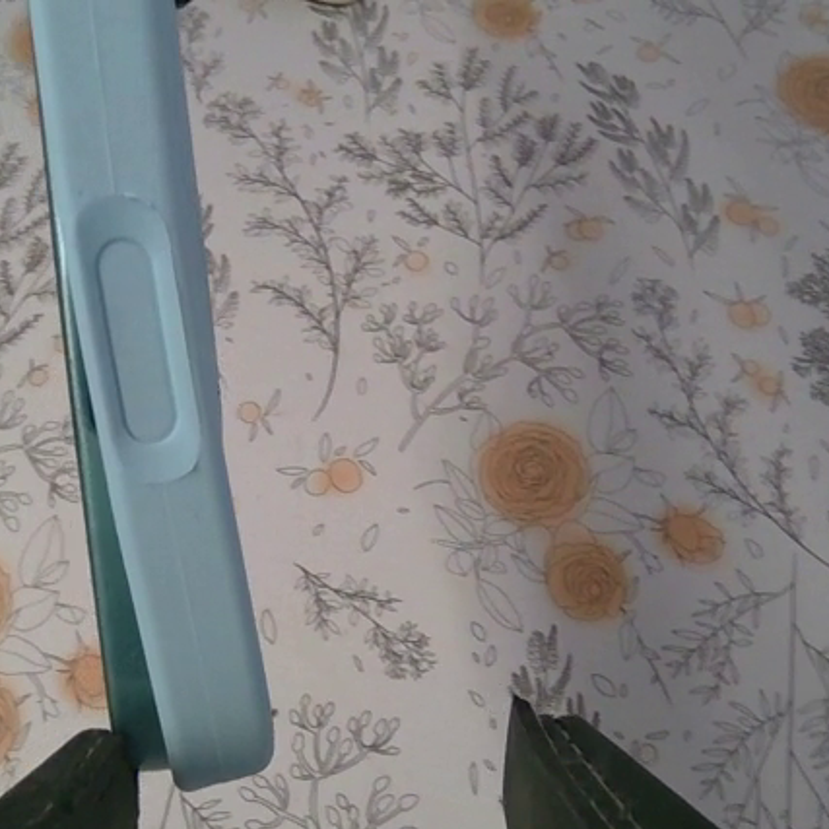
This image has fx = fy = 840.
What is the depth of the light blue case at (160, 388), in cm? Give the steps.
Physical span: about 1.4 cm
Opposite edges: (77, 399), (215, 382)
Apparent span = sqrt((215 - 77)^2 + (399 - 382)^2) = 139 px
Distance from the camera = focal length * physical span / apparent span = 840 * 1.4 / 139 = 8.5 cm
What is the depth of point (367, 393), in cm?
30.5
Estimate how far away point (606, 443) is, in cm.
29.5
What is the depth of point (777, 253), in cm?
32.0
